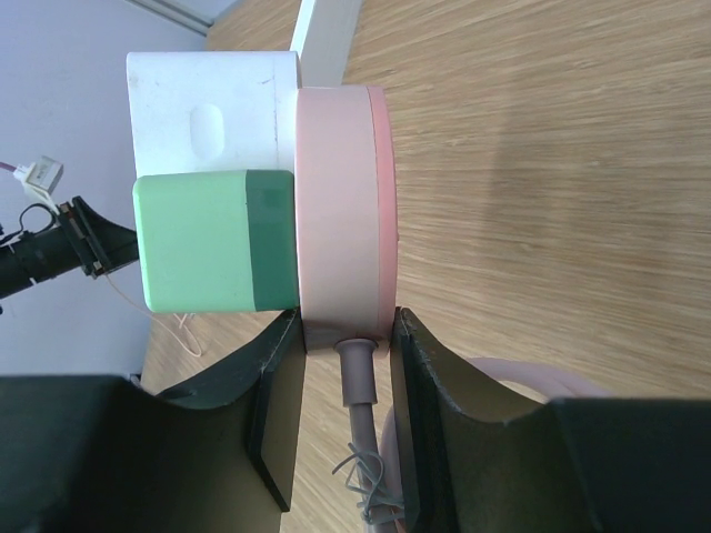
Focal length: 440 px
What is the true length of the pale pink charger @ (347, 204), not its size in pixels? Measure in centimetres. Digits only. 7.6
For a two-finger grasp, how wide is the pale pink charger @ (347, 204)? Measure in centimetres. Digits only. 2.7
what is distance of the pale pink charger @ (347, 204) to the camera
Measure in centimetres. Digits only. 11.9
